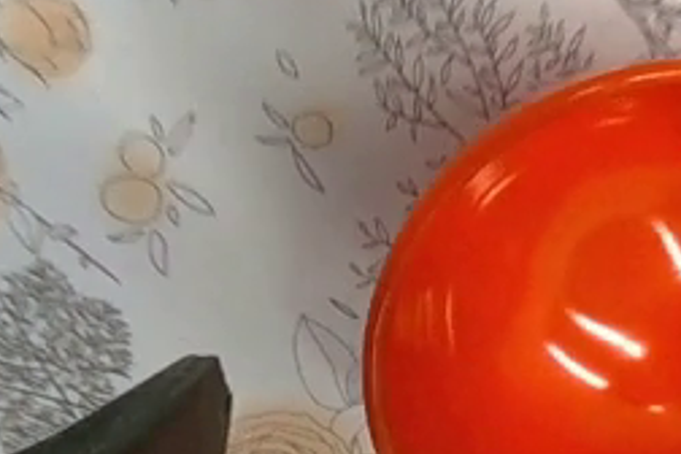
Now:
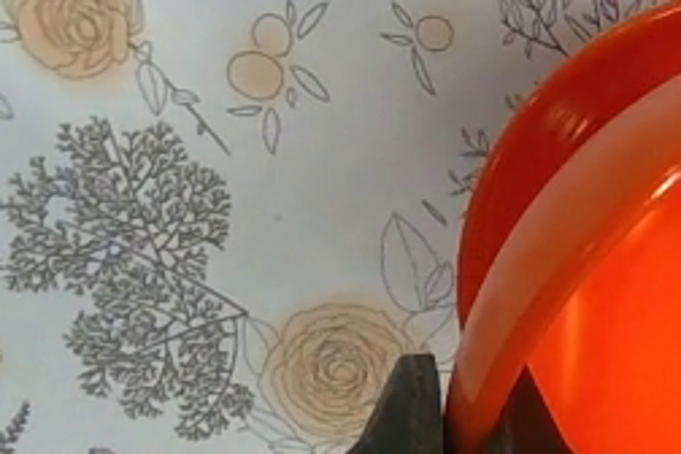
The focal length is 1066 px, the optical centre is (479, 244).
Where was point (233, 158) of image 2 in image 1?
[124, 285]
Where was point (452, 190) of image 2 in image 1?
[357, 283]
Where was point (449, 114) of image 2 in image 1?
[342, 209]
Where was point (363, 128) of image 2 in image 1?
[254, 235]
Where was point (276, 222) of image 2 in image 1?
[181, 343]
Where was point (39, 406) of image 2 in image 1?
out of view
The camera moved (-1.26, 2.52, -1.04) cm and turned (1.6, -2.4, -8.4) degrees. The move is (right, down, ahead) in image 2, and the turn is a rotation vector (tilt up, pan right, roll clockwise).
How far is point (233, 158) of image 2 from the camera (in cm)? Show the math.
In image 1: (124, 285)
Lens distortion: small
Without the rotation = (124, 285) rotated by (-1.6, 2.4, 8.4) degrees = (168, 266)
Parallax in y = 266 - 158 = 108 px
Pixels from centre = 266 - 244 = 22 px
Depth = (focal length * move down - pixels from centre * move ahead) / parallax = (1066 * 2.52 - 22 * (-1.04)) / 108 = (2686.32 - (-22.88)) / 108 = 2709.2 / 108 = 25.1 cm
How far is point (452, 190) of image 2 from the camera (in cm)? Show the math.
In image 1: (357, 283)
Lens distortion: small
Without the rotation = (357, 283) rotated by (-1.6, 2.4, 8.4) degrees = (395, 298)
Parallax in y = 298 - 190 = 108 px
Pixels from centre = 298 - 244 = 54 px
Depth = (focal length * move down - pixels from centre * move ahead) / parallax = (1066 * 2.52 - 54 * (-1.04)) / 108 = (2686.32 - (-56.16)) / 108 = 2742.48 / 108 = 25.4 cm
